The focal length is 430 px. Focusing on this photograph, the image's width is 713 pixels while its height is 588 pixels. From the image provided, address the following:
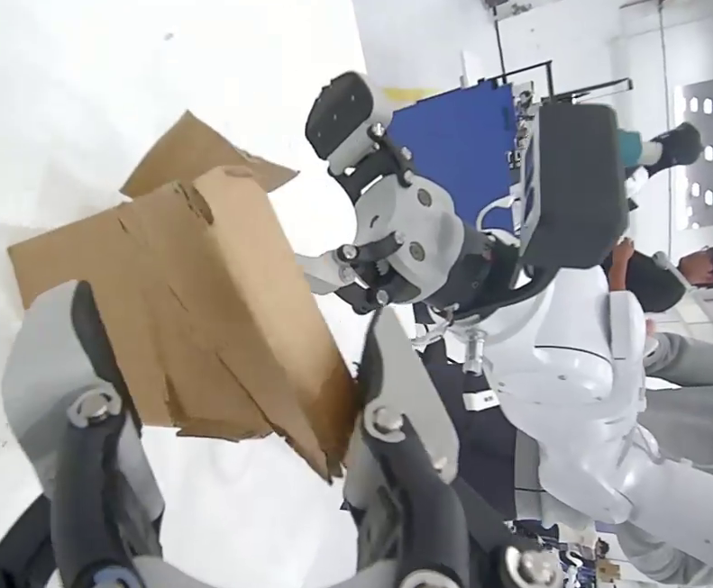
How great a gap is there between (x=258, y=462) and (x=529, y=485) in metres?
0.77

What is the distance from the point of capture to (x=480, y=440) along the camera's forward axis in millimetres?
990

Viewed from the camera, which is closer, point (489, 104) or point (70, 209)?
point (70, 209)

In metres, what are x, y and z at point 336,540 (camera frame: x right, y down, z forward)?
(-0.018, 0.254, 0.435)

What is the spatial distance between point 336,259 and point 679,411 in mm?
920

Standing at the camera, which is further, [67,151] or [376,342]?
[67,151]

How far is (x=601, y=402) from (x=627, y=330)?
0.06 m

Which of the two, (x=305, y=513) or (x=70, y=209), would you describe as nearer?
(x=70, y=209)

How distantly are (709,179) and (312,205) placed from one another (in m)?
6.56

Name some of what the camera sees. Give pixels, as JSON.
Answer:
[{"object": "carton", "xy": [208, 281]}]

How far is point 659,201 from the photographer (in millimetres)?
5654

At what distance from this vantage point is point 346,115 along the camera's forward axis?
0.894ft

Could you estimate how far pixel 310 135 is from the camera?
0.966 ft

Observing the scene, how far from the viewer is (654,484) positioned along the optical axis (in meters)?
0.43

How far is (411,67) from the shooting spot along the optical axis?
149.18 inches

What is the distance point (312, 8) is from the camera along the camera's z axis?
503mm

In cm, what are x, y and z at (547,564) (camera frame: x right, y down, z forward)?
(3.2, 4.5, 7.6)

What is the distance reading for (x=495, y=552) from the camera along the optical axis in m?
0.07
